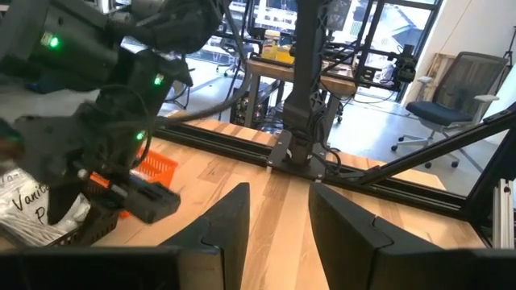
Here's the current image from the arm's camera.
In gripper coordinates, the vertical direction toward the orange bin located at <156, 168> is down.
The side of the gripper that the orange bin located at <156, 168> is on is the left.
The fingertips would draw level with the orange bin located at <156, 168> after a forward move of 0.31 m.
